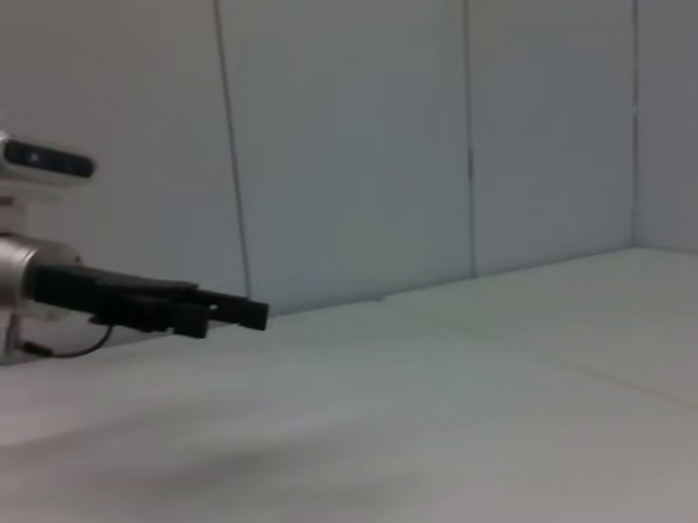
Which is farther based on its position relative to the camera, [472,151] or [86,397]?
[472,151]

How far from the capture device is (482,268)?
1075 millimetres

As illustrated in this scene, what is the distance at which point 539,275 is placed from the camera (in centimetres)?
107.1

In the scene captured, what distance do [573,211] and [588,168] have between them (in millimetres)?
78

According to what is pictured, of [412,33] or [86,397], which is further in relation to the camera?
[412,33]

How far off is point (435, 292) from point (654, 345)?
357mm

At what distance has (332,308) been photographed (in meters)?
0.945

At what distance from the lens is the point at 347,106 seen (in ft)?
2.973

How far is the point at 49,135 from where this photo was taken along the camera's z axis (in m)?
0.747

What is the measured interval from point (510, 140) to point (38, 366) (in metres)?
0.740

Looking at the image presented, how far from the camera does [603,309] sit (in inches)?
33.46

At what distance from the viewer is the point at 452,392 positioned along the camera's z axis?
0.598m

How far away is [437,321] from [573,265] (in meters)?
0.397

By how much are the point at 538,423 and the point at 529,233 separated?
2.045 ft

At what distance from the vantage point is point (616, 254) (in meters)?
1.191

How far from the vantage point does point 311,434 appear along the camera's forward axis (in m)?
0.530

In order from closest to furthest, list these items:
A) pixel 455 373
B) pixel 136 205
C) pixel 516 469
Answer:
pixel 516 469 < pixel 455 373 < pixel 136 205

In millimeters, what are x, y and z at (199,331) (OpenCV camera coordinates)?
(-99, 43, 419)

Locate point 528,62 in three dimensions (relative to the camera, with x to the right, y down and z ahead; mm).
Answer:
(268, -313, 1036)

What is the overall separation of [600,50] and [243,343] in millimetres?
766

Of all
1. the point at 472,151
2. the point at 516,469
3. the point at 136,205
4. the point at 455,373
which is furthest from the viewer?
the point at 472,151

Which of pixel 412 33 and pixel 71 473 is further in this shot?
pixel 412 33

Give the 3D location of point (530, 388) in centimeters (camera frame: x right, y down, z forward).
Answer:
(15.8, 11.3, 60.0)
